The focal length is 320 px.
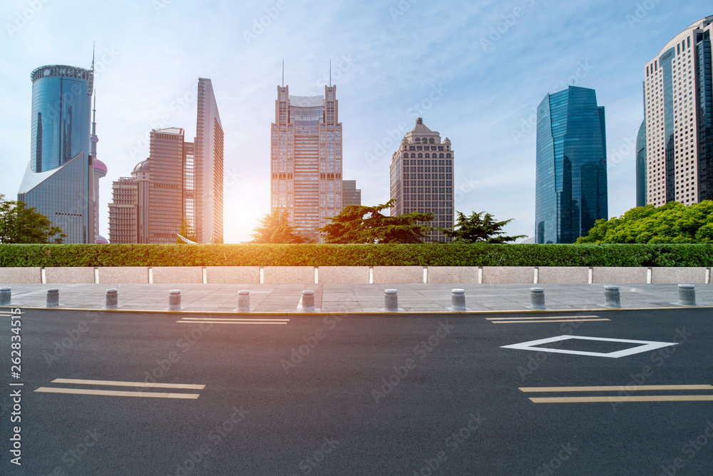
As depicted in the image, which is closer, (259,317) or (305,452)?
(305,452)

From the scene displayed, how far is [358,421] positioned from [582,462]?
2.24 m

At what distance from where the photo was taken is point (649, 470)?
9.55 ft

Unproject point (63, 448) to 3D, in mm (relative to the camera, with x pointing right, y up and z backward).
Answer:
(-2975, -2138, -3240)

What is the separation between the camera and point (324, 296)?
1302 cm

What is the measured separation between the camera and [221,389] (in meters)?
4.60

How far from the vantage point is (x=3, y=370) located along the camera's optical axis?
5.25 meters

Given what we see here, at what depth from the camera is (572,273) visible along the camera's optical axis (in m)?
17.3

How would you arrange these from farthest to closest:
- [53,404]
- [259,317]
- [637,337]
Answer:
[259,317], [637,337], [53,404]

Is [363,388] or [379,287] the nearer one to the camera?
[363,388]

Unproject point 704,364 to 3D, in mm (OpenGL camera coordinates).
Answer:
(6154, -2234, -5645)

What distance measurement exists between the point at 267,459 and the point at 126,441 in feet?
5.23

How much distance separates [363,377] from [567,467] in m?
2.77

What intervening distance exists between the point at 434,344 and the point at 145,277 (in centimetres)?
1654

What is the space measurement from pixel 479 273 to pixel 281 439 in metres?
15.8

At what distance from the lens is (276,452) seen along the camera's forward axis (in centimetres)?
317

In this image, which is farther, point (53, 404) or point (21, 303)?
point (21, 303)

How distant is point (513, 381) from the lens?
490 centimetres

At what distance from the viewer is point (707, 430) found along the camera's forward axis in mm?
3562

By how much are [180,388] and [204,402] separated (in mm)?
683

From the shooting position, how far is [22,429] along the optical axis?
359 cm

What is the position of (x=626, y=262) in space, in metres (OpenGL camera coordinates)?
(15.18, -1.40, -17.94)

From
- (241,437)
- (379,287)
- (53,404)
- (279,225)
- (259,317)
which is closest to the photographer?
(241,437)
